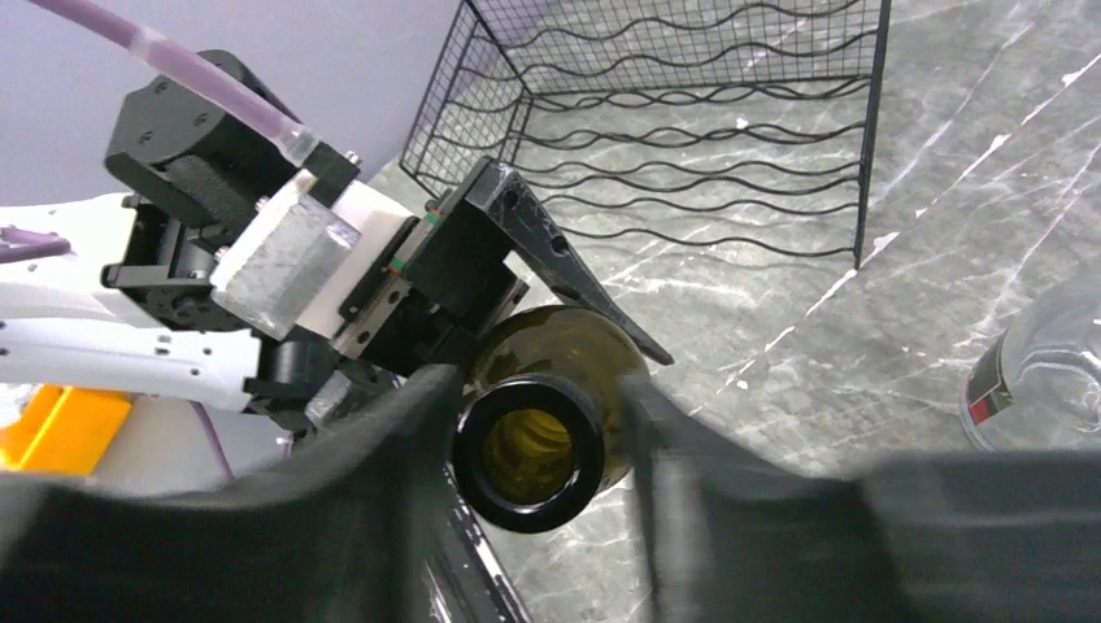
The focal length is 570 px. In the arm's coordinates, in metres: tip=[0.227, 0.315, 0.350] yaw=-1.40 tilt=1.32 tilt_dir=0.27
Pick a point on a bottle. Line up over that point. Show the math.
Bottle: at (536, 451)
Where the gripper would land: (717, 505)
Offset right in the picture ≈ 0.006 m, after correcting for the viewing angle (in raw pixels, the point is left of the landing spot)
Offset up in the picture ≈ -0.022 m, after correcting for the viewing angle (in raw pixels, the point is above the landing spot)
Picture right, in the arm's axes = (cos(yaw), sin(yaw)) = (cos(-1.40), sin(-1.40)) = (0.170, -0.985)
Picture up, in the arm's axes = (-sin(yaw), cos(yaw)) = (0.985, 0.170)
Move = offset right × picture right + offset up × picture up = 0.006 × (0.170, -0.985) + (-0.022) × (0.985, 0.170) = (-0.021, -0.010) m
Goal = tip + move = (0.227, 0.315) + (-0.021, -0.010) = (0.206, 0.305) m
Length of the move = √((-0.021)² + (-0.010)²) = 0.023 m
Lined up to begin with (within 0.02 m)? 0.023 ≥ 0.02, so no
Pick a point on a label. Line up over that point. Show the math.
Label: at (988, 390)
Where the gripper would land: (717, 505)
Offset right in the picture ≈ 0.172 m
Offset up in the picture ≈ 0.048 m
Picture right, in the arm's axes = (cos(yaw), sin(yaw)) = (cos(-1.40), sin(-1.40)) = (0.170, -0.985)
Picture up, in the arm's axes = (-sin(yaw), cos(yaw)) = (0.985, 0.170)
Move = offset right × picture right + offset up × picture up = 0.172 × (0.170, -0.985) + 0.048 × (0.985, 0.170) = (0.077, -0.161) m
Goal = tip + move = (0.227, 0.315) + (0.077, -0.161) = (0.304, 0.154) m
Length of the move = √(0.077² + (-0.161)²) = 0.178 m
Lined up to begin with (within 0.02 m)? 0.178 ≥ 0.02, so no
